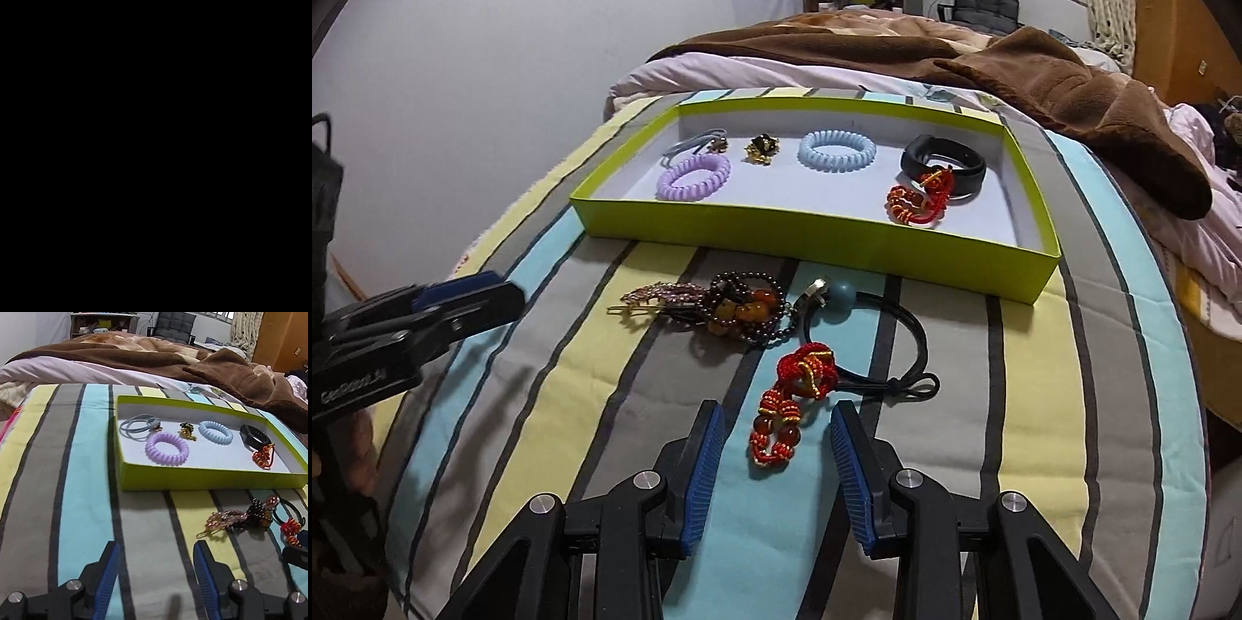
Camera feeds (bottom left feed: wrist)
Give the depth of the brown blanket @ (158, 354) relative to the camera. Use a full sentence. The scene depth at the brown blanket @ (158, 354) is 0.733 m.
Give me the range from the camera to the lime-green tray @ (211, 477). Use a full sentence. Looking through the camera, the lime-green tray @ (211, 477) is about 0.196 m away.
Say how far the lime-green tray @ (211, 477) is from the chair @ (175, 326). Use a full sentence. The actual distance between the lime-green tray @ (211, 477) and the chair @ (175, 326) is close to 2.560 m.
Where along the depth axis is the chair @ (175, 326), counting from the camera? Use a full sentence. The scene depth at the chair @ (175, 326) is 2.070 m.
